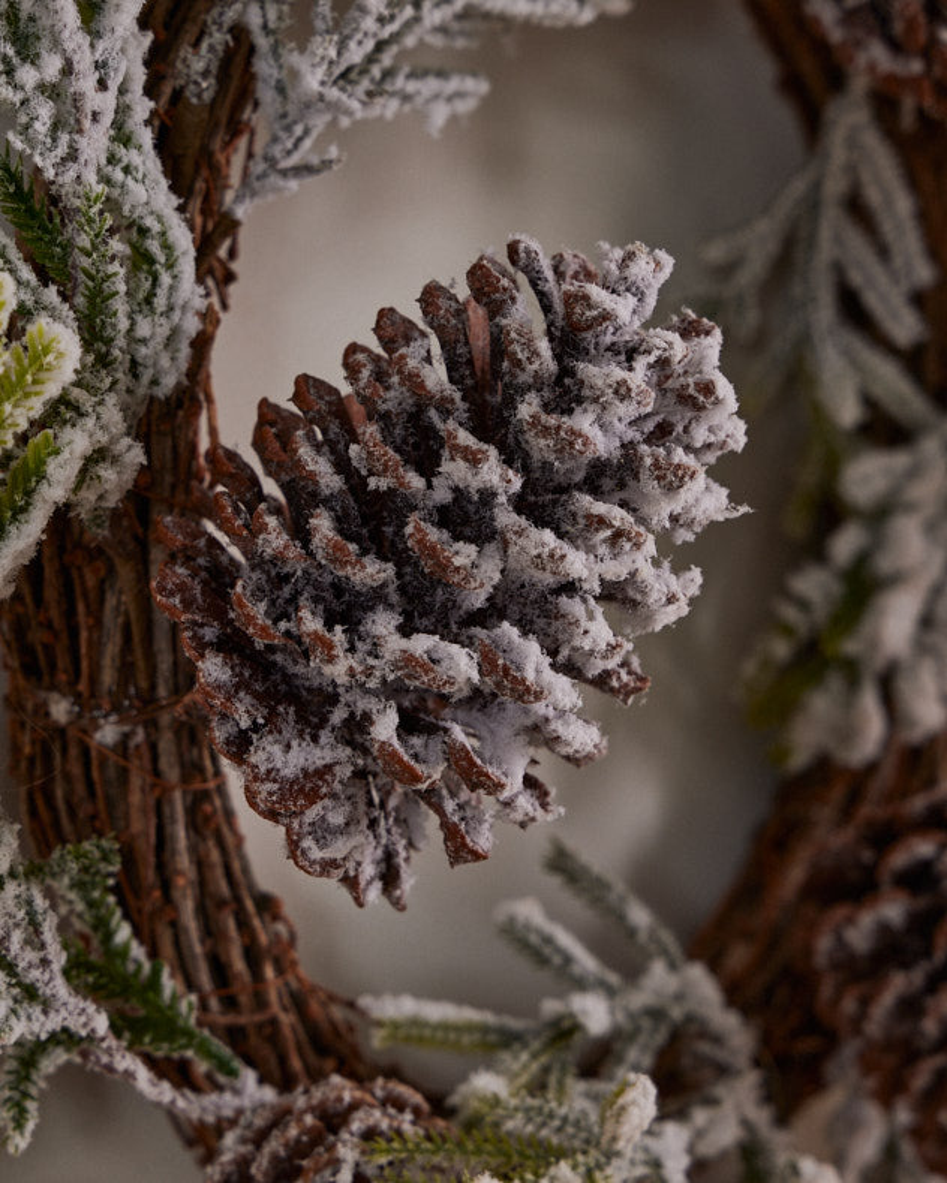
The spot at pixel (941,172) sits 226 millimeters from the camera.
The camera sees the frosted evergreen sprig @ (838,274) at a depth of 242 millimeters.
Measured in 3D, the distance from the spot at pixel (505,104) to the frosted evergreen sprig @ (838,274) is 61 millimeters.
Measured from the camera, the spot at pixel (890,605) is 229 millimeters away.
The spot at pixel (941,172) lies at a distance from the spot at pixel (890,605) of about 63 millimeters.
Along the camera's viewing axis, the spot at pixel (860,782) is 234 millimeters out.
The spot at pixel (505,104) sits 214 millimeters from the camera.
